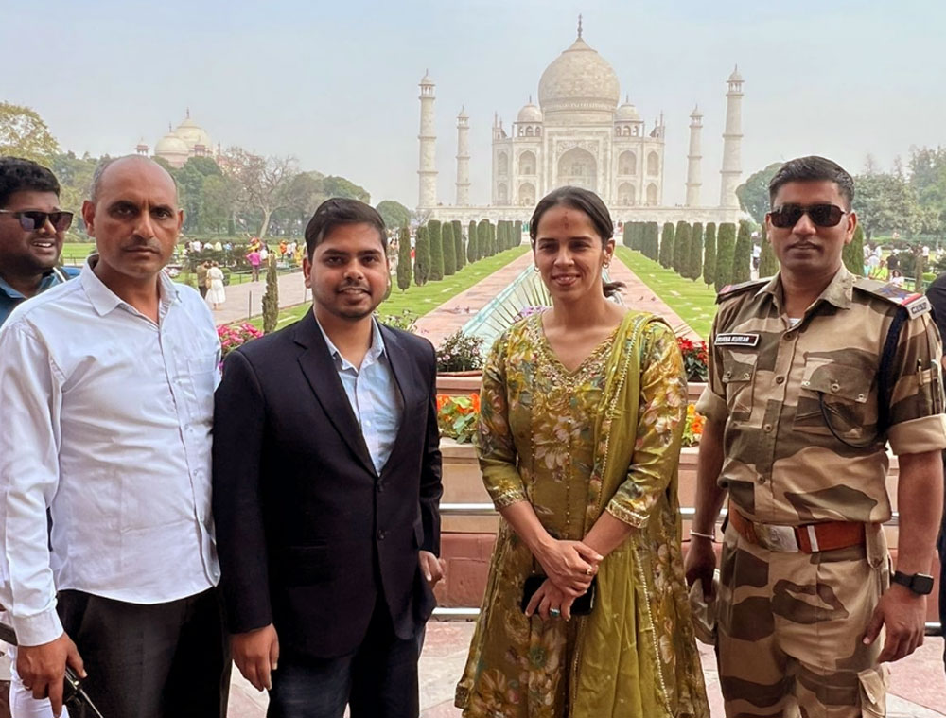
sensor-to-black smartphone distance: 247 cm.
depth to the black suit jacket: 242 cm.
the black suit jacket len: 66 cm.
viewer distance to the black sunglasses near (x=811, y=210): 247 cm.
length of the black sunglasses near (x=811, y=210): 15 cm.
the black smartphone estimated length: 14 cm.
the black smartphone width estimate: 9 cm.
